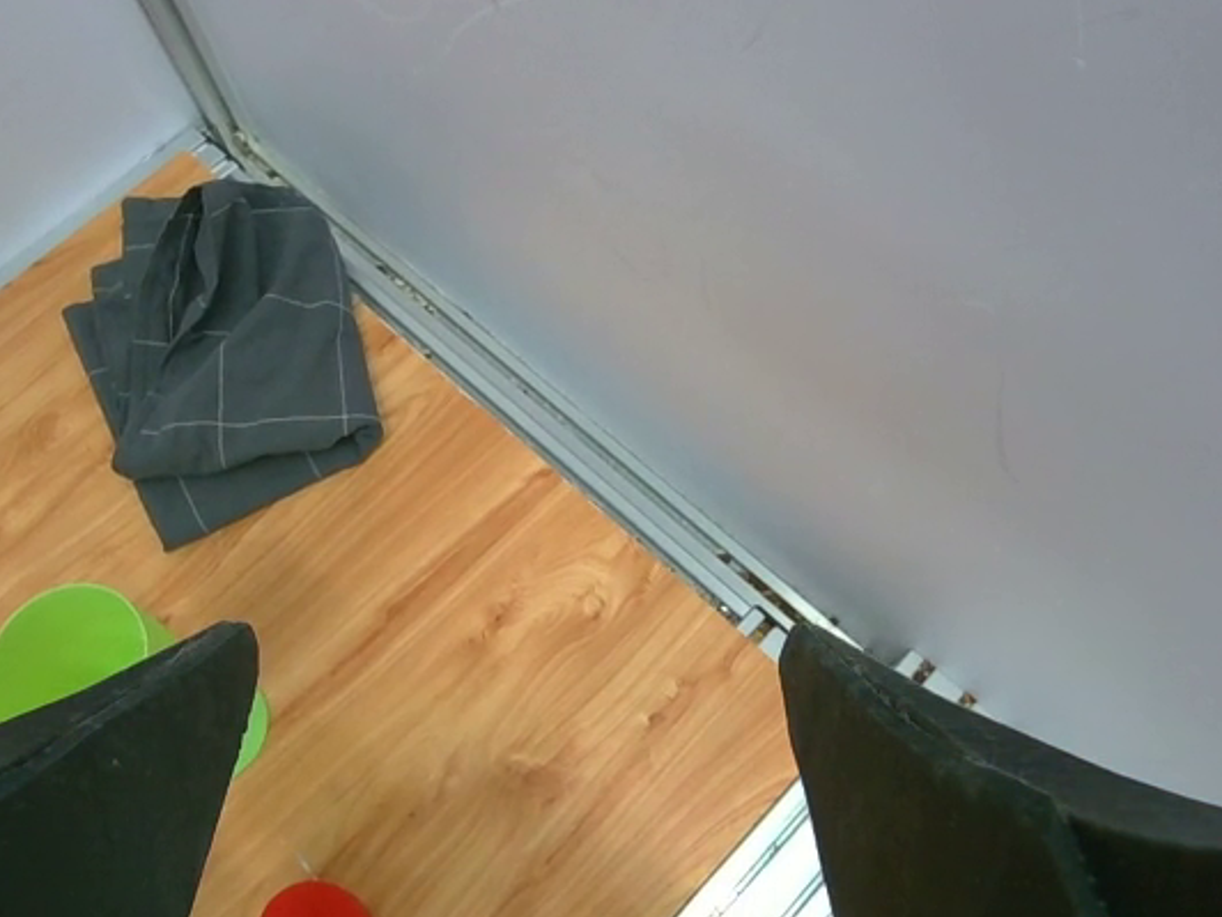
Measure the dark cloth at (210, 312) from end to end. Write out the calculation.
Real span ≈ 21.4 cm
Edges: (174, 201), (272, 503)
Span in pixels = √((272 - 174)² + (503 - 201)²) = 318 px
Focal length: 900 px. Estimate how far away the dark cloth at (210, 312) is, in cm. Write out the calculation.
Distance from the camera = focal length · real span / span in pixels = 900 · 21.4 / 318 = 60.6 cm
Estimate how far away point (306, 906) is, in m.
0.483
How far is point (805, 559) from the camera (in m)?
0.583
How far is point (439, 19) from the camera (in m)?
0.437
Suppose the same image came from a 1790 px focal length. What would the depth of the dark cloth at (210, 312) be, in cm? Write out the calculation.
Distance from the camera = focal length · real span / span in pixels = 1790 · 21.4 / 318 = 120.5 cm
